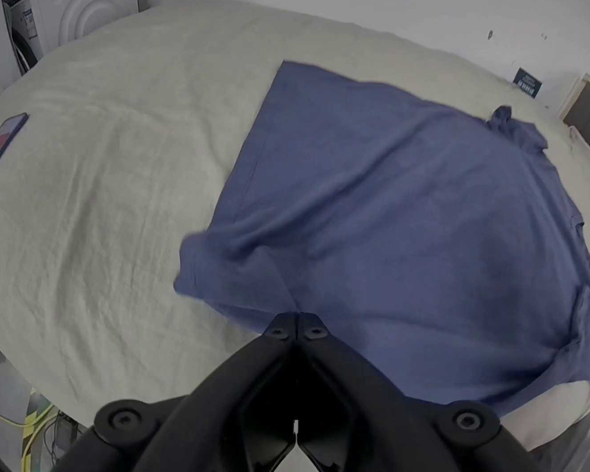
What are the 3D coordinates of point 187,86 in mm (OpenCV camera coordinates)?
(-157, -211, 299)

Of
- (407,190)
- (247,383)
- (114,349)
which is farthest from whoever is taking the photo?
(407,190)

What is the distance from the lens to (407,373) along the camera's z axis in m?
0.163

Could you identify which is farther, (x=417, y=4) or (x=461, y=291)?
(x=417, y=4)

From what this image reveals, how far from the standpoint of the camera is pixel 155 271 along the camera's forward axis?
17.8cm

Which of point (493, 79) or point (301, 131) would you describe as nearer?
point (301, 131)

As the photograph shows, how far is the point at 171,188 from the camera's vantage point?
0.215 m

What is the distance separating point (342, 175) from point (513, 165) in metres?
0.360

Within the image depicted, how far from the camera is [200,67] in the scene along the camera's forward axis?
1.085ft

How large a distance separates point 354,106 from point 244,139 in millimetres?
172

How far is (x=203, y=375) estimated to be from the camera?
15.0 cm

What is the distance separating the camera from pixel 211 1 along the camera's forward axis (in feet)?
2.238

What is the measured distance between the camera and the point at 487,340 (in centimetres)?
17.5

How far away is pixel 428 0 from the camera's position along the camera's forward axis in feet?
1.927

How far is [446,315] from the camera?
187mm

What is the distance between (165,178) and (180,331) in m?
0.143

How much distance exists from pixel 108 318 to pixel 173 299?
57mm

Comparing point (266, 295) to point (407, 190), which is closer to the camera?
point (266, 295)

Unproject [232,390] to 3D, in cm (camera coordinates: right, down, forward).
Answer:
(-1.8, 4.5, 6.3)

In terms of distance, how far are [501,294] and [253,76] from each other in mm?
437

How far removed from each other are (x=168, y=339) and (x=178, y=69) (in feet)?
1.295

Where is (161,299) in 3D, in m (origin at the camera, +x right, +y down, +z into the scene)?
(-0.099, 0.050, 0.169)

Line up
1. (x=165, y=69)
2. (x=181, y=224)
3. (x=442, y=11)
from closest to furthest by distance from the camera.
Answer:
(x=181, y=224)
(x=165, y=69)
(x=442, y=11)
